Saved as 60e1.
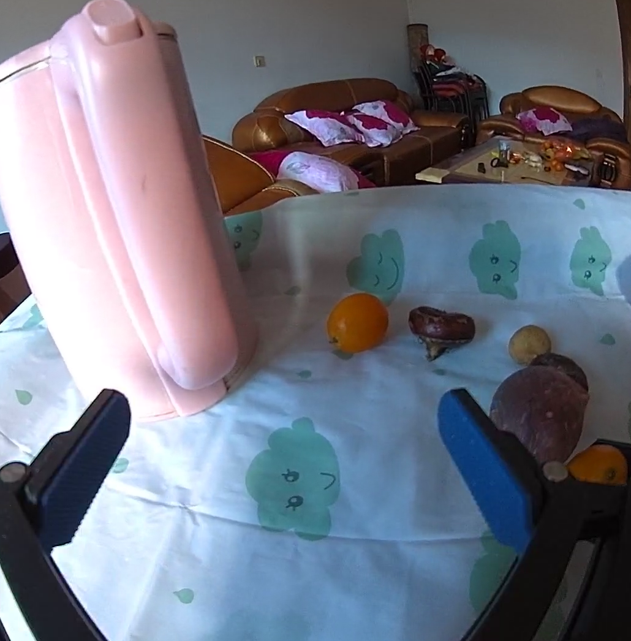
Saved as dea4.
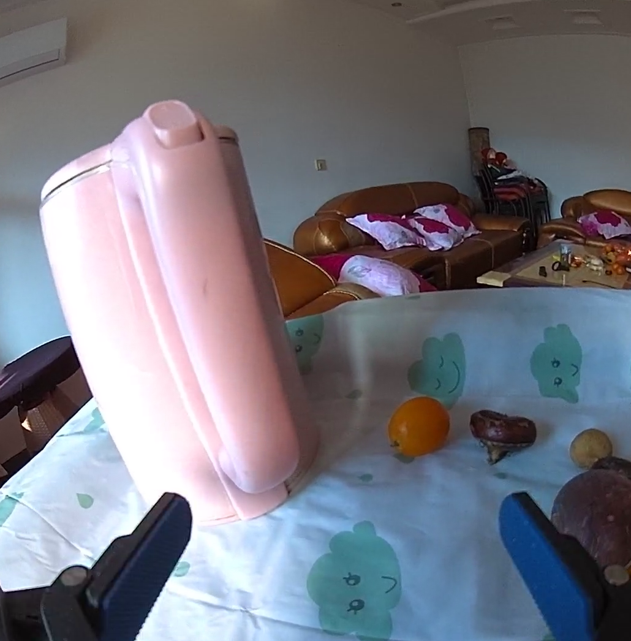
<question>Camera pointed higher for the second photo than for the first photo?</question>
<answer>yes</answer>
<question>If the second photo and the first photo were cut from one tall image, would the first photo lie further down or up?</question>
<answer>down</answer>
